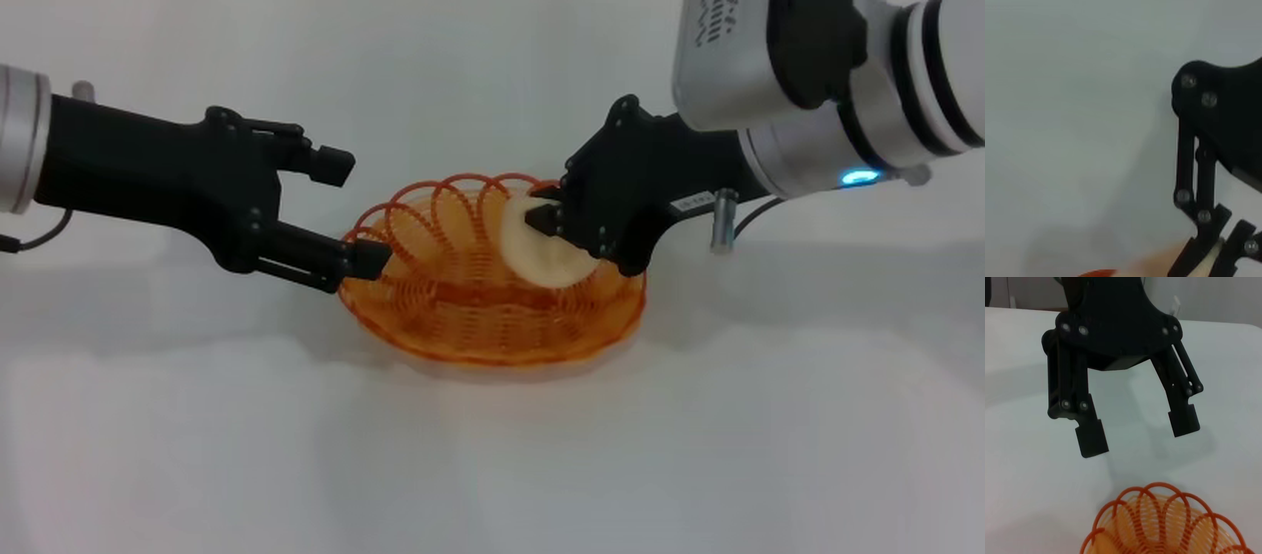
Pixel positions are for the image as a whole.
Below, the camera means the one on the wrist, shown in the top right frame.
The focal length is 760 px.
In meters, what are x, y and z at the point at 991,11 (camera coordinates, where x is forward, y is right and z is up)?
(0.627, -0.109, 0.105)

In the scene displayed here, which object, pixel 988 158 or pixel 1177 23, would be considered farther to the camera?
pixel 1177 23

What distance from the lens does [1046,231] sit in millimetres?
437

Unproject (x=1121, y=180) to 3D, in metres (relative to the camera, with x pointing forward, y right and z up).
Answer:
(0.488, -0.001, -0.027)

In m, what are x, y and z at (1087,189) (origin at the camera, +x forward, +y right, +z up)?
(0.475, -0.022, -0.032)

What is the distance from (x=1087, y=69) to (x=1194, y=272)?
0.996ft

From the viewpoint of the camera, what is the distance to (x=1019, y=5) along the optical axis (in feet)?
2.12

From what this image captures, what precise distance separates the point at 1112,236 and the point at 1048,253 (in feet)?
0.14

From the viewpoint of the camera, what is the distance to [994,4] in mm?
640

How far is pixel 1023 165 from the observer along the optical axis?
1.572 ft

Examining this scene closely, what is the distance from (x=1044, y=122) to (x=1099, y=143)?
0.131 ft

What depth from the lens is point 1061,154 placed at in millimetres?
497

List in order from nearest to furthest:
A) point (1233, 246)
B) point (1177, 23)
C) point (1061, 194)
point (1233, 246) → point (1061, 194) → point (1177, 23)

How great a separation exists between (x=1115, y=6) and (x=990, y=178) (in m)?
0.27

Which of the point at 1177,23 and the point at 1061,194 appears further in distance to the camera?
the point at 1177,23

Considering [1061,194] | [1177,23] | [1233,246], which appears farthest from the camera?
[1177,23]

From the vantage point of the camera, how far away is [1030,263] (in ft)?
1.36

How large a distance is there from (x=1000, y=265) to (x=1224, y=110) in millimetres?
182

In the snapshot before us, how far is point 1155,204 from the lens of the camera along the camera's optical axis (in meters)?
0.48

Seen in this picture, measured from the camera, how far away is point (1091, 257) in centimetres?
42.9

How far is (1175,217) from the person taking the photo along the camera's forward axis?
1.549 ft

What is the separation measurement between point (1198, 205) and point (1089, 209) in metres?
0.17
